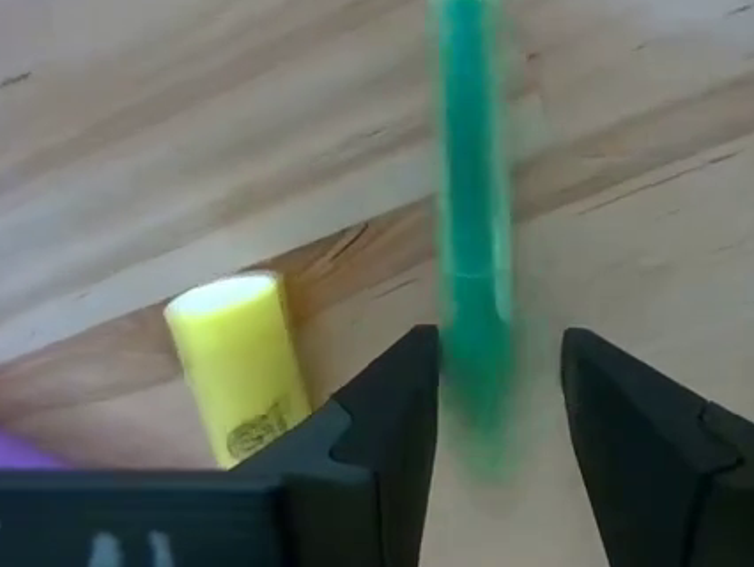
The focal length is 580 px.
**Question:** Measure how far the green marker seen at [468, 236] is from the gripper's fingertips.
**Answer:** The gap is 25 millimetres.

